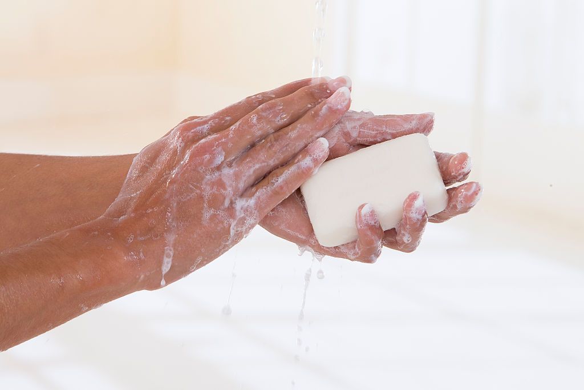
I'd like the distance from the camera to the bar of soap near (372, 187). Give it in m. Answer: 0.635m.
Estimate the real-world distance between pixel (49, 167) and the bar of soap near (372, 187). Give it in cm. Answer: 22.6cm.
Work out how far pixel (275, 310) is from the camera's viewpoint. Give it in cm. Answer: 85.6cm.
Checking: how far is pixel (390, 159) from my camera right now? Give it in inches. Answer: 25.3in.
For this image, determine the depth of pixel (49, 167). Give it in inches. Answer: 27.7in.
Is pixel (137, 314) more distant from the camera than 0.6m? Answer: Yes.
